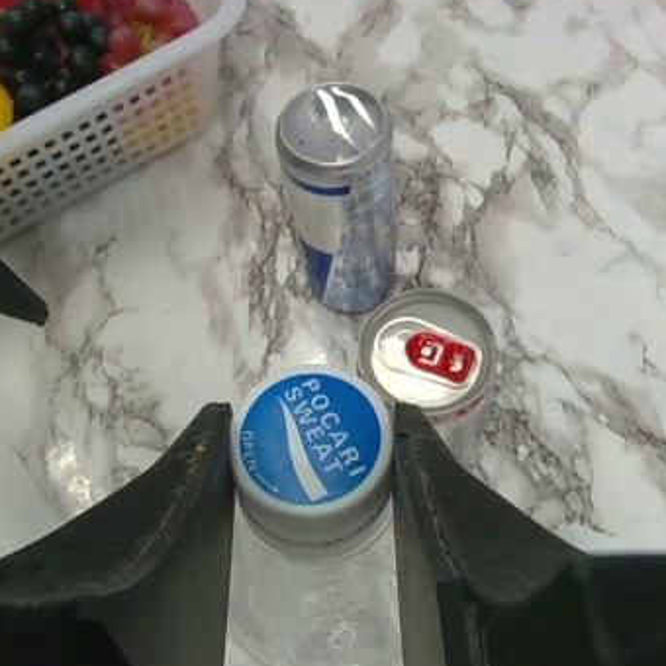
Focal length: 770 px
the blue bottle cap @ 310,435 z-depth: 13 cm
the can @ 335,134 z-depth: 32 cm
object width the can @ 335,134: 5 cm
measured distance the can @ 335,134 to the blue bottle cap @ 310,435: 22 cm
